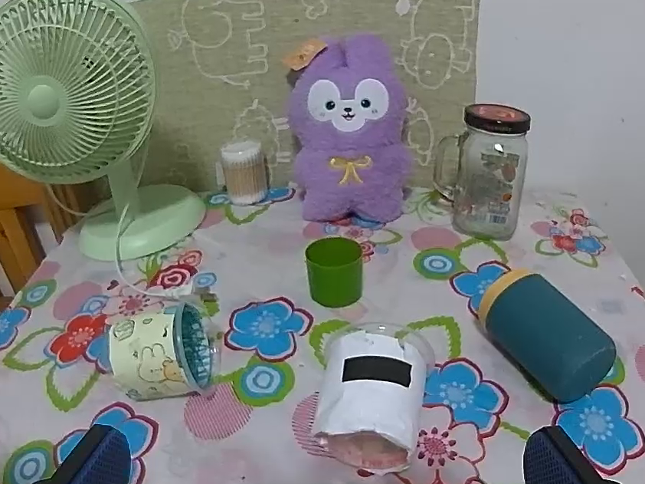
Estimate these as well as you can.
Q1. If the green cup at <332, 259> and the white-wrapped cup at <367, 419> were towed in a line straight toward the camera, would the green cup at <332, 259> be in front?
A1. no

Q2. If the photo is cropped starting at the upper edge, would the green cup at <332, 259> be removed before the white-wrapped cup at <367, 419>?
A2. yes

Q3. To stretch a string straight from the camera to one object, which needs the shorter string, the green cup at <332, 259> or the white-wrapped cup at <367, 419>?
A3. the white-wrapped cup

